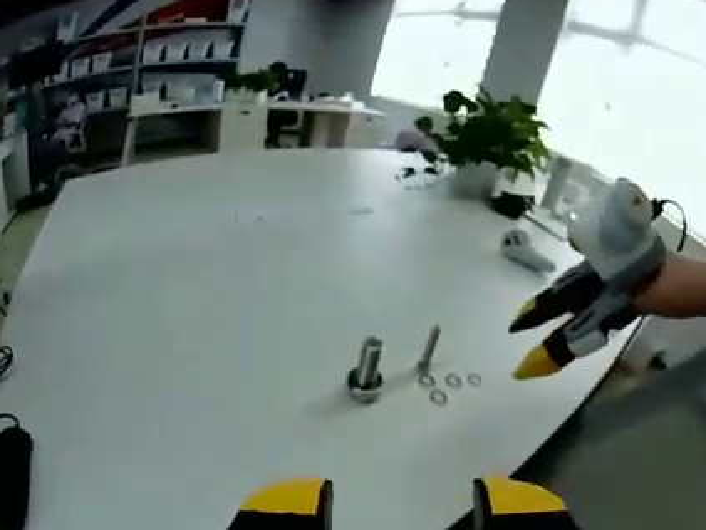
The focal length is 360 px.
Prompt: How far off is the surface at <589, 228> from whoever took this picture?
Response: 9.0 in

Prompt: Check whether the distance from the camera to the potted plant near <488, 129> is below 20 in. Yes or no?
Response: No

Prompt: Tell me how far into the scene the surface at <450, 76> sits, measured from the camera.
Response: 124.6 in

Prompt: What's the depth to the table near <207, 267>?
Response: 19.8 in

